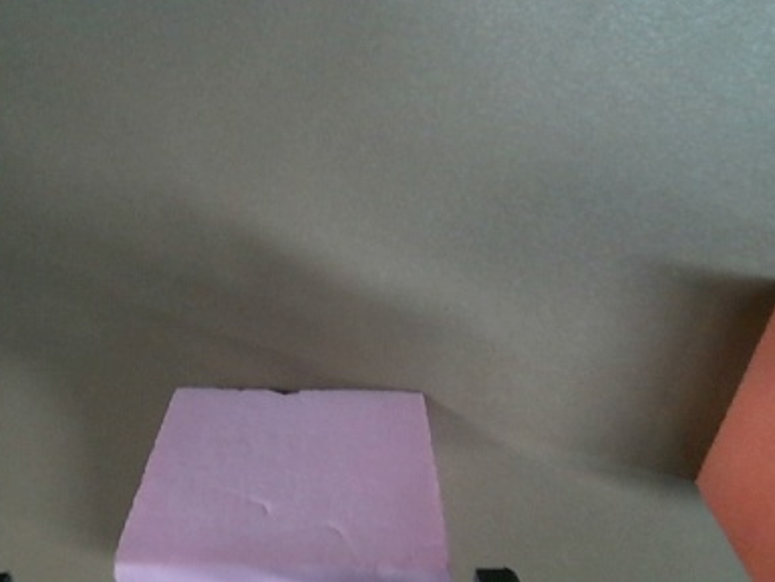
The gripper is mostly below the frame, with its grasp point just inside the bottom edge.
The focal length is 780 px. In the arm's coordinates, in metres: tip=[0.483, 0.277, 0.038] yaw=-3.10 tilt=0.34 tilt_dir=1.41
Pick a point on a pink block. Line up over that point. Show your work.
Pink block: pixel (282, 574)
Spot straight below the gripper: (247, 580)
Error right in the picture ≈ 0.010 m
Error up in the picture ≈ 0.023 m
Picture right, in the arm's axes = (cos(yaw), sin(yaw)) = (cos(-3.10), sin(-3.10)) = (-0.999, -0.042)
Picture up, in the arm's axes = (-sin(yaw), cos(yaw)) = (0.042, -0.999)
Move = error right × picture right + error up × picture up = 0.010 × (-0.999, -0.042) + 0.023 × (0.042, -0.999) = (-0.009, -0.023) m
Goal = tip + move = (0.483, 0.277) + (-0.009, -0.023) = (0.474, 0.254) m
Length of the move = √((-0.009)² + (-0.023)²) = 0.025 m
Lined up before moving (within 0.02 m)? 0.025 ≥ 0.02, so no
